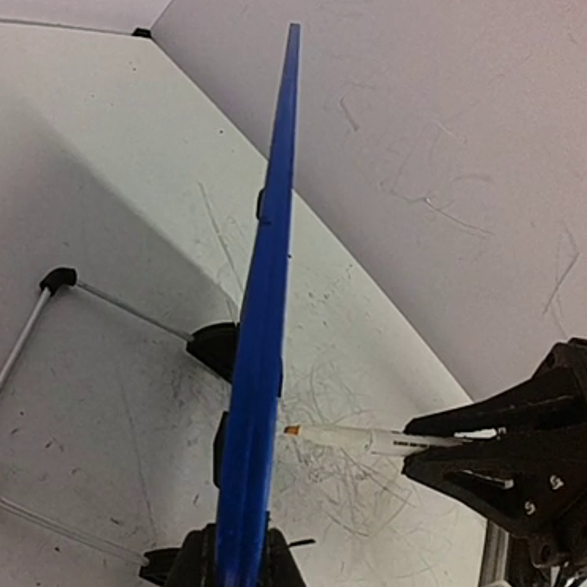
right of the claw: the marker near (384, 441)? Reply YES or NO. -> YES
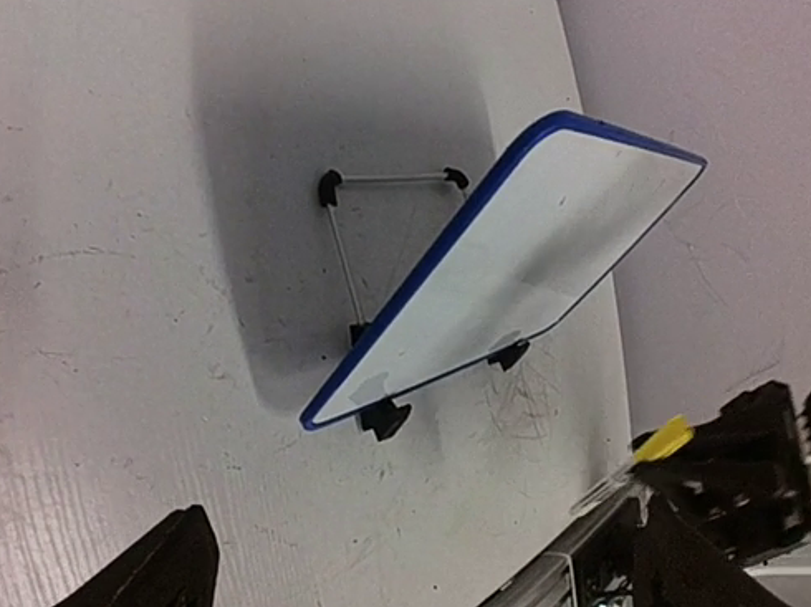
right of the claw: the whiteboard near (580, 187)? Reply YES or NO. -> YES
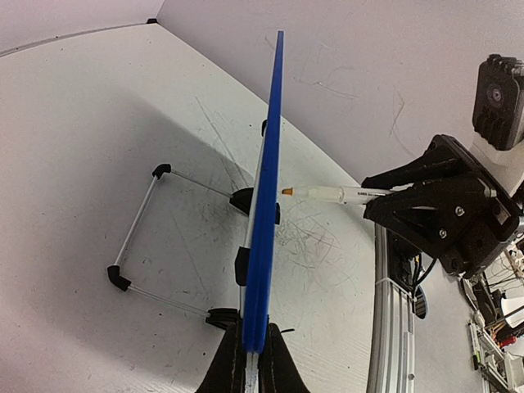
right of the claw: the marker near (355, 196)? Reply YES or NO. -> YES
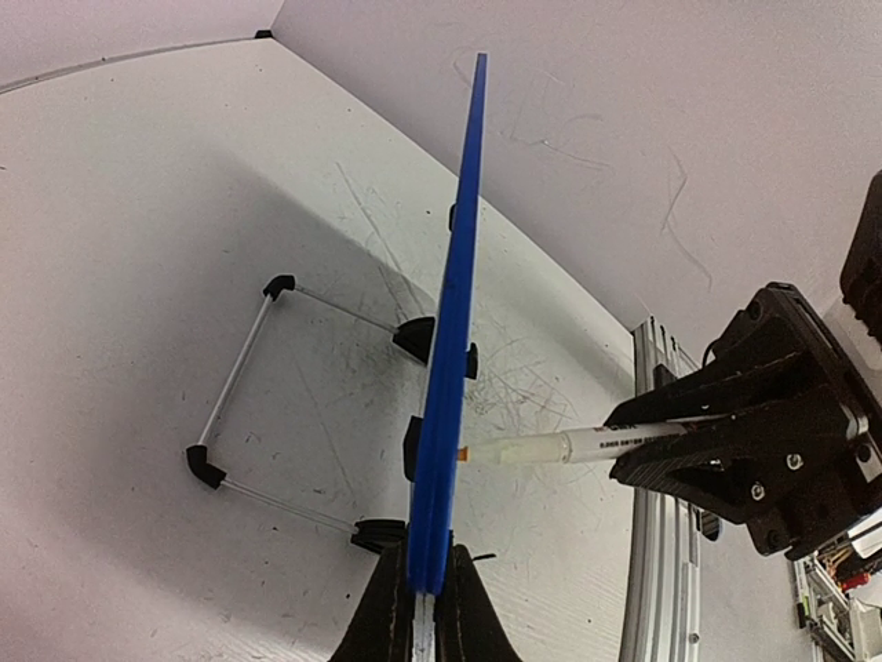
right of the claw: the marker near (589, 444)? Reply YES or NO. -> YES
